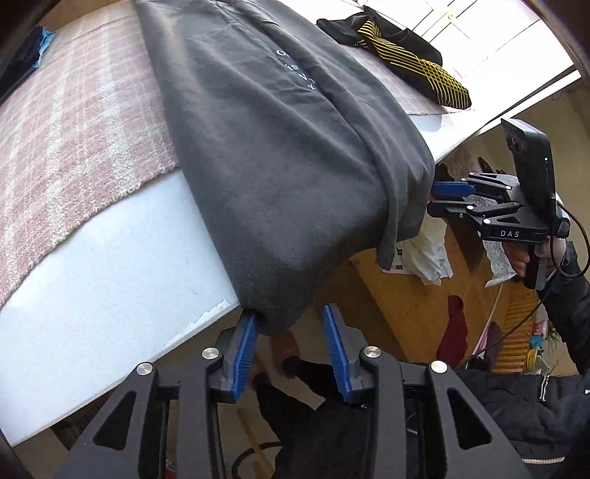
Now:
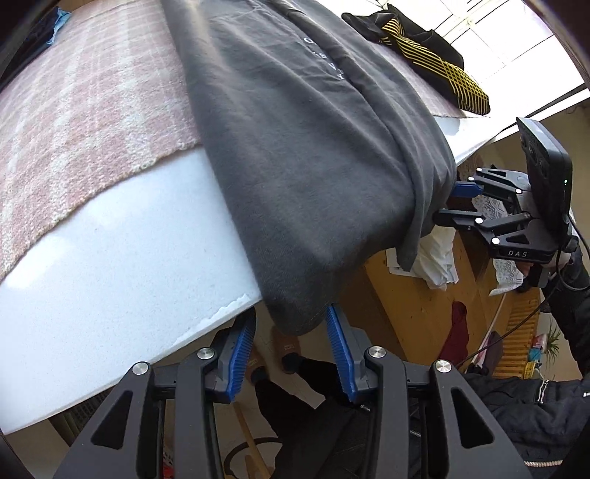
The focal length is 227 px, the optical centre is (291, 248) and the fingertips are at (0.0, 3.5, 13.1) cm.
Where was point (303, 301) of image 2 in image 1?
[277, 305]
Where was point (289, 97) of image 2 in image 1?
[259, 113]
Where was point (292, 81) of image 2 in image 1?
[262, 98]
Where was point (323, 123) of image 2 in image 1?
[292, 135]
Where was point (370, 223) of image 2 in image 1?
[339, 228]
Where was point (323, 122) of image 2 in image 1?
[292, 135]
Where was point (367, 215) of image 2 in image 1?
[337, 220]
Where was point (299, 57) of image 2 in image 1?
[270, 72]
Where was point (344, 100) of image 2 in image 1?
[314, 110]
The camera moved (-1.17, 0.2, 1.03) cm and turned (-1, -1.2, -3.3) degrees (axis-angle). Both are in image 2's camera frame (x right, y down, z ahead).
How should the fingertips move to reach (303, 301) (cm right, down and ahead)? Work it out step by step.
Same point in image 1: (277, 305)
Lens distortion: small
With the camera's turn undone = (277, 305) rotated by (1, 1.2, 3.3) degrees = (279, 300)
Parallax in x = 279 - 303 = -24 px
Pixels from centre = 279 - 291 = -12 px
Depth = (focal length * move right - pixels from centre * move ahead) / parallax = (227 * (-1.17) - (-12) * 1.03) / (-24) = (-265.59 - (-12.36)) / (-24) = -253.23 / (-24) = 10.6 cm
Right of the camera = (x - centre x) * depth / focal length = (303 - 291) * 10.6 / 227 = 0.6 cm
Down from the camera = (y - centre y) * depth / focal length = (301 - 248) * 10.6 / 227 = 2.5 cm
Offset = (right, down, depth) - fingertips = (0.6, 2.5, 10.6) - (0.0, 3.5, 13.1) = (0.6, -1.0, -2.5) cm
Would closing now pinch that exact spot? maybe
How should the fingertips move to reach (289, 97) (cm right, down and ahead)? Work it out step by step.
Same point in image 1: (259, 113)
Lens distortion: too large to triangulate
Estimated depth ~ 11.3 cm
Right of the camera ~ -0.2 cm
Down from the camera ~ -9.0 cm
Offset = (right, down, depth) - fingertips = (-0.2, -9.0, 11.3) - (0.0, 3.5, 13.1) = (-0.2, -12.5, -1.8) cm
Would closing now pinch that exact spot? no
